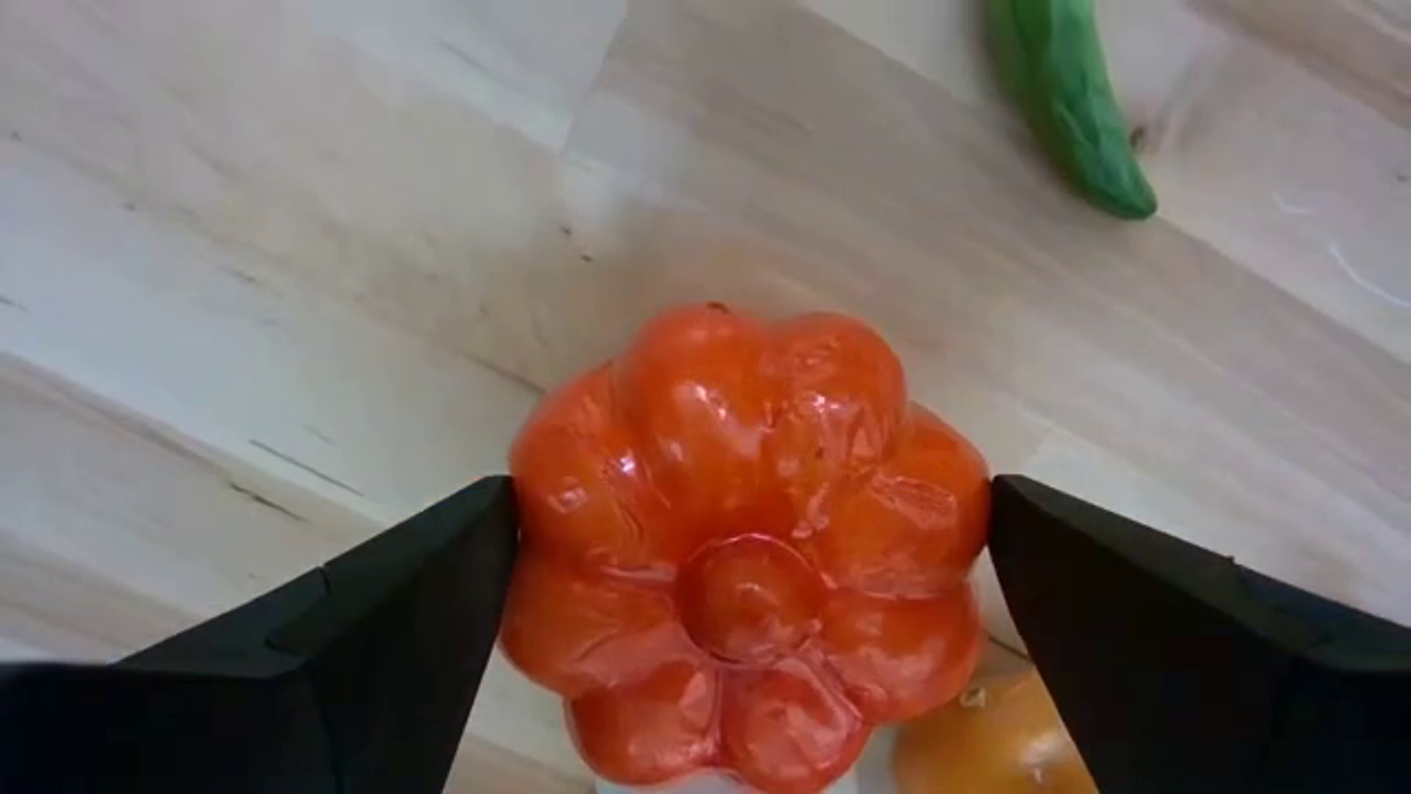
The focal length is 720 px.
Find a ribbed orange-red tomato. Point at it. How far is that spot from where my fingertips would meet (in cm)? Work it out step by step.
Where the fingertips would meet: pixel (771, 514), depth ≈ 10.9 cm
Ribbed orange-red tomato: pixel (741, 618), depth ≈ 9.2 cm
Forward = object depth - fingertip depth = 9.2 - 10.9 = -1.7 cm
Right of the fingertips ≈ -0.5 cm
Down from the fingertips ≈ 1.1 cm
Straight-line distance = sqrt(forward^2 + right^2 + down^2) = sqrt((-1.7)^2 + (-0.5)^2 + 1.1^2) = 2.1 cm
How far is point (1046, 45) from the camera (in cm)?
11.6
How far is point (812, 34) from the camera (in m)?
0.13
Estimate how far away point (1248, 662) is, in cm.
6.4
